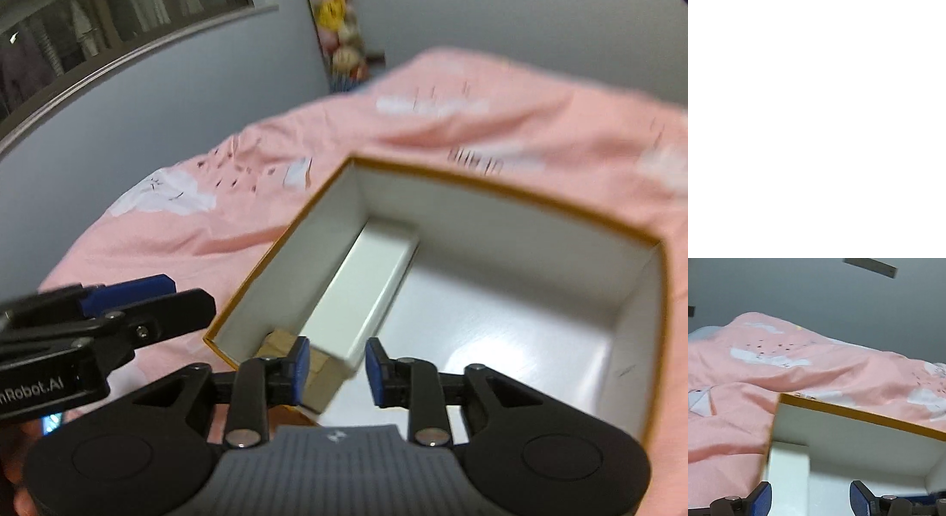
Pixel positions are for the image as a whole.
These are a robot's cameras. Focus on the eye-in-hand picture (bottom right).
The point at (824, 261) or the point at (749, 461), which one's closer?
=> The point at (749, 461)
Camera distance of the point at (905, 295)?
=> Around 1.94 meters
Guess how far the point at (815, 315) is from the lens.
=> Around 2.00 meters
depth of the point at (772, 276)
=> Around 1.86 meters
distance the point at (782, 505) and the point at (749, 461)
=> Around 0.08 meters
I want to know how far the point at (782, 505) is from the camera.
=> Around 0.30 meters
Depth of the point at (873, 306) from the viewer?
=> Around 1.99 meters
